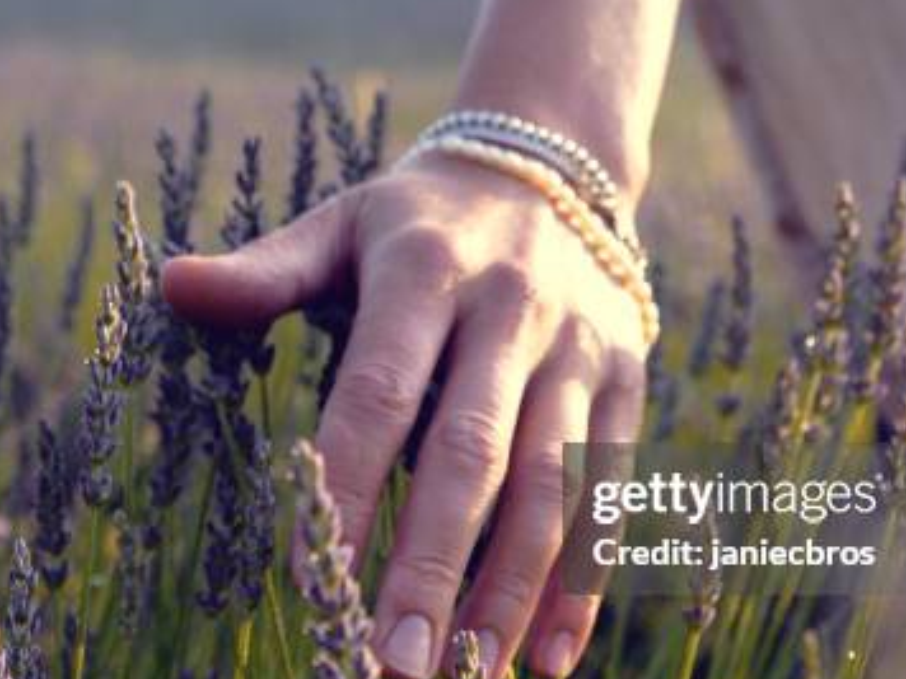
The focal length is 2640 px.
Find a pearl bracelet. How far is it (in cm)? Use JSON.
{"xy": [566, 214], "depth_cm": 67.1}
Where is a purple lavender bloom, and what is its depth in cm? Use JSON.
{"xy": [342, 631], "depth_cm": 46.3}
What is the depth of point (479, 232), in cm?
64.2
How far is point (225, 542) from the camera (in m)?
0.618
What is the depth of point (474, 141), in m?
0.675
